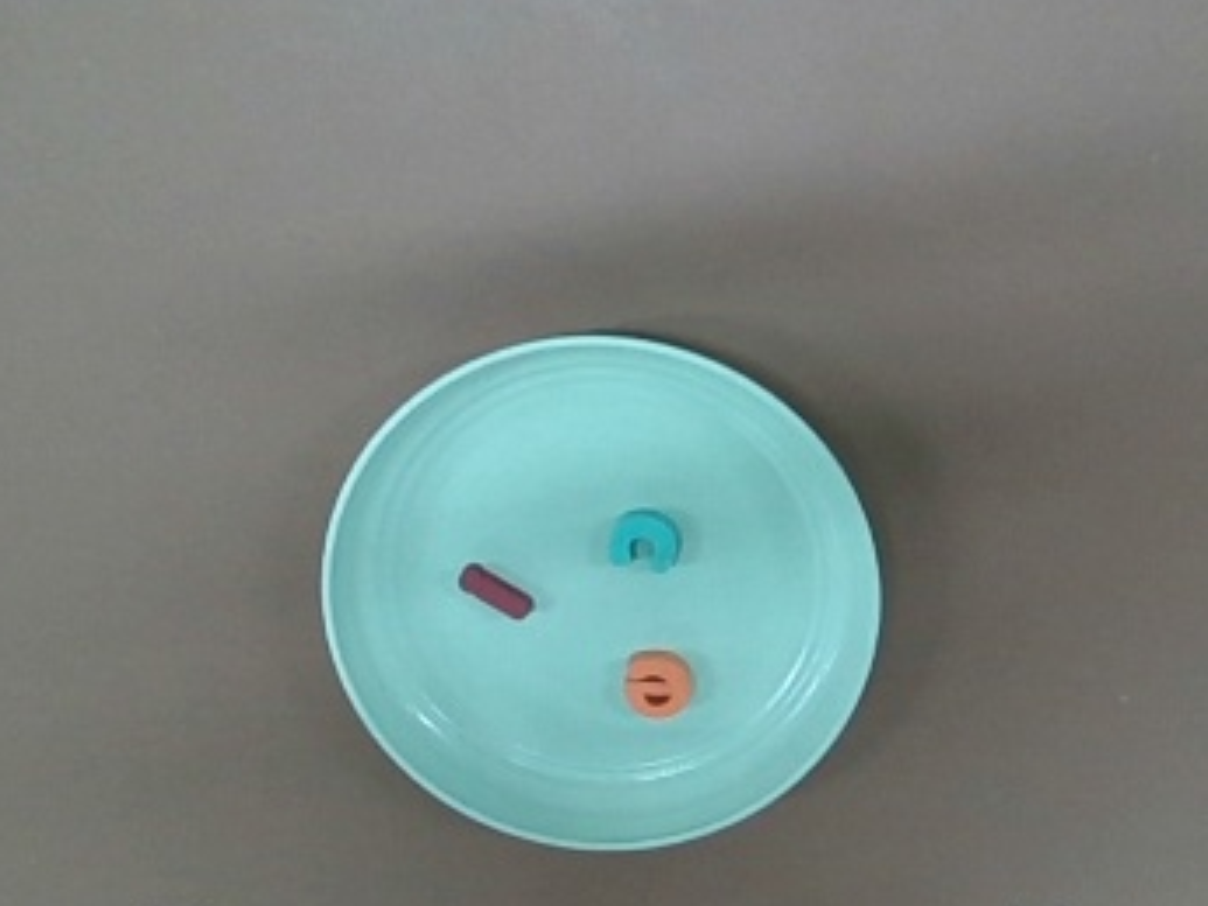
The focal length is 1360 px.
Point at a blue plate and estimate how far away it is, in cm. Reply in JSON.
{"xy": [505, 470], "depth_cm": 48.8}
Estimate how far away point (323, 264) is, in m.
0.474
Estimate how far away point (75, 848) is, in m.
0.542
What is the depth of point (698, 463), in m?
0.485
